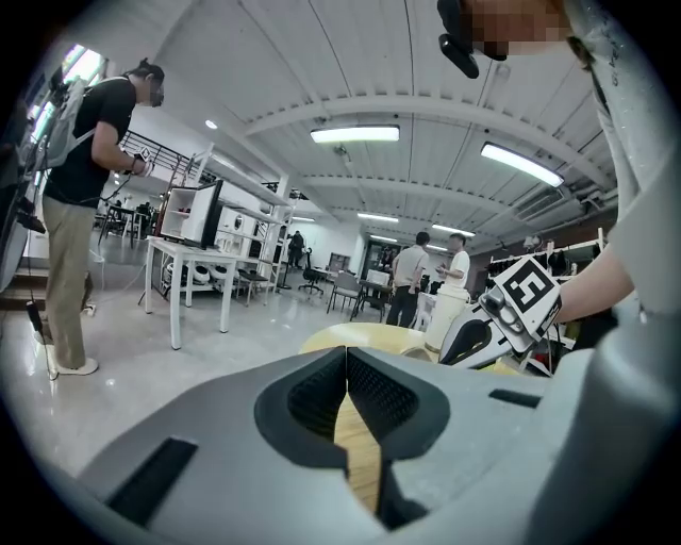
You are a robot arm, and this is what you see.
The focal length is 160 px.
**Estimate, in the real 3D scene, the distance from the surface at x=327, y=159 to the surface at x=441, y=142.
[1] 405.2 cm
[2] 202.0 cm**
[2] 202.0 cm

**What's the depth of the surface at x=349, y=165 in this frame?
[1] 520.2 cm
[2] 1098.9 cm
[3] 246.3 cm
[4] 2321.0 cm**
[3] 246.3 cm

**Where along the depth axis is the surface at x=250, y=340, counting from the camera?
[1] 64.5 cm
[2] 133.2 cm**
[2] 133.2 cm

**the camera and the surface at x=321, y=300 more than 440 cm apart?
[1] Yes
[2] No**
[2] No

